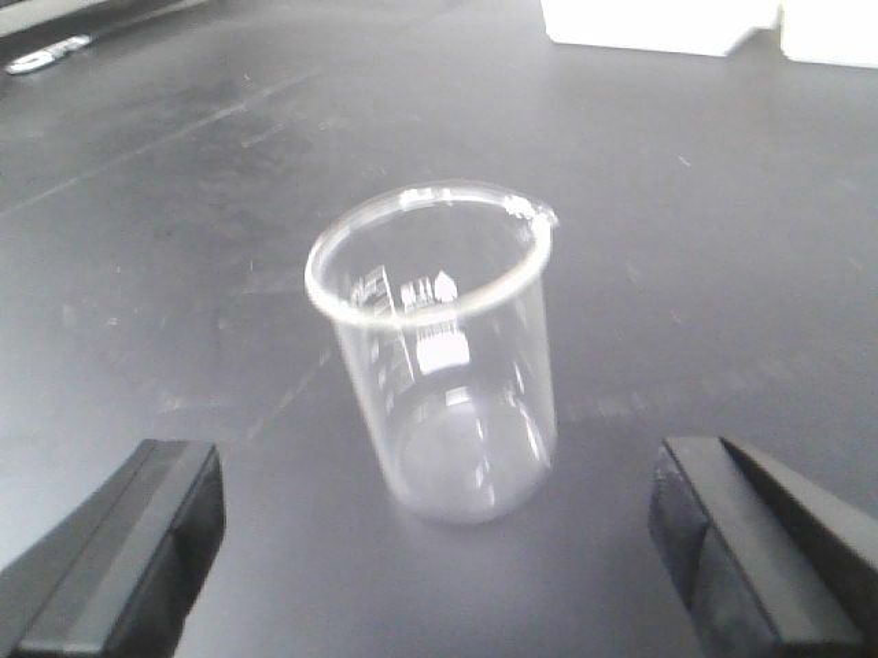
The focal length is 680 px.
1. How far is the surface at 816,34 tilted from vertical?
About 6 degrees.
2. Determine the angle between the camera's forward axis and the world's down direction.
About 52 degrees.
